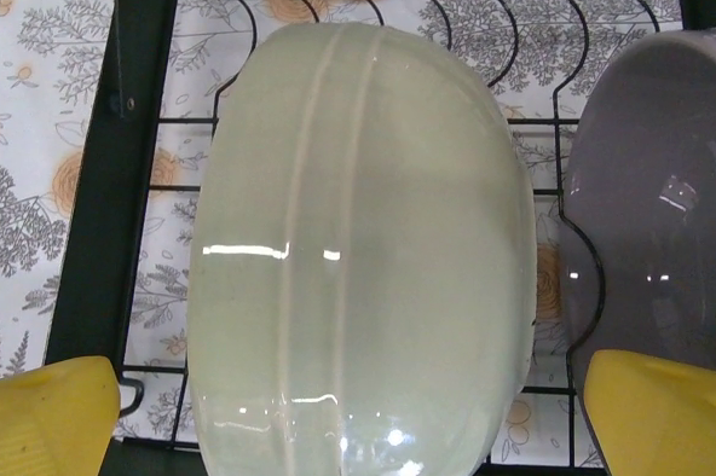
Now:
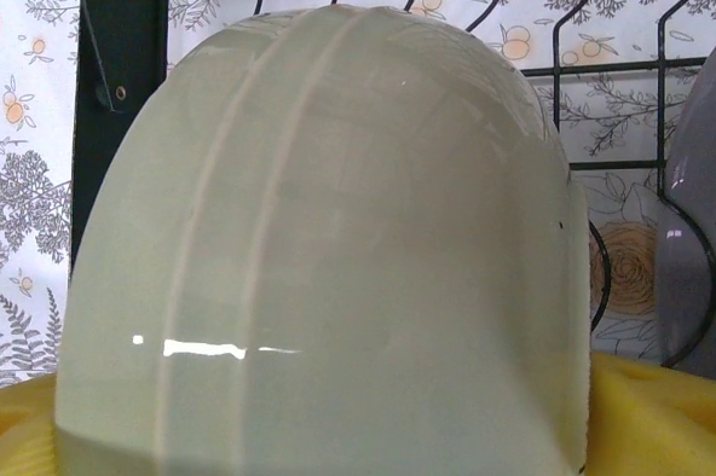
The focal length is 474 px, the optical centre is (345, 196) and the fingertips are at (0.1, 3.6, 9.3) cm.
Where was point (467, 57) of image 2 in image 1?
[454, 63]
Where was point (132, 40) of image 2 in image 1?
[143, 65]
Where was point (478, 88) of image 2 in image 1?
[465, 83]
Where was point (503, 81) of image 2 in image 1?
[479, 84]
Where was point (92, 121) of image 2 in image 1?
[104, 125]
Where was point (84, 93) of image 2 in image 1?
[101, 100]
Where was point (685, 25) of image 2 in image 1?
[569, 102]
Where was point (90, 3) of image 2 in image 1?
[120, 27]
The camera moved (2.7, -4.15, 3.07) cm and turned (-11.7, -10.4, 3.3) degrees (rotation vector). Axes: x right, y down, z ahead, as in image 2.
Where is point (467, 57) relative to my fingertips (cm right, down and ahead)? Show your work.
Match in image 1: (454, 63)
Lens distortion: small
Without the rotation = (454, 63) rotated by (11.7, 10.4, -3.3) degrees = (552, -72)
Disparity in y = -72 - 57 = -129 px
Pixels from centre = -72 - 196 = -268 px
Depth = (focal length * move down - pixels from centre * move ahead) / disparity = (474 * (-4.15) - (-268) * 3.07) / (-129) = (-1967.1 - (-822.76)) / (-129) = -1144.34 / (-129) = 8.9 cm
Right of the camera = (x - centre x) * depth / focal length = (467 - 345) * 8.9 / 474 = 2.3 cm
Down from the camera = (y - centre y) * depth / focal length = (57 - 196) * 8.9 / 474 = -2.6 cm
From the fingertips = (right, down, depth) - fingertips = (2.3, -2.6, 8.9) - (0.1, 3.6, 9.3) = (2.2, -6.2, -0.4) cm
Would the fingertips close on that exact spot? no
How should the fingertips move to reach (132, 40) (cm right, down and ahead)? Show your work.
Match in image 1: (143, 65)
Lens distortion: small
Without the rotation = (143, 65) rotated by (11.7, 10.4, -3.3) degrees = (217, -25)
Disparity in x = 217 - 132 = 85 px
Pixels from centre = 217 - 345 = -128 px
Depth = (focal length * move right - pixels from centre * move ahead) / disparity = (474 * 2.7 - (-128) * 3.07) / 85 = (1279.8 - (-392.96)) / 85 = 1672.76 / 85 = 19.7 cm
Right of the camera = (x - centre x) * depth / focal length = (132 - 345) * 19.7 / 474 = -8.9 cm
Down from the camera = (y - centre y) * depth / focal length = (40 - 196) * 19.7 / 474 = -6.5 cm
From the fingertips = (right, down, depth) - fingertips = (-8.9, -6.5, 19.7) - (0.1, 3.6, 9.3) = (-9.0, -10.1, 10.4) cm
Would the fingertips close on that exact spot? no
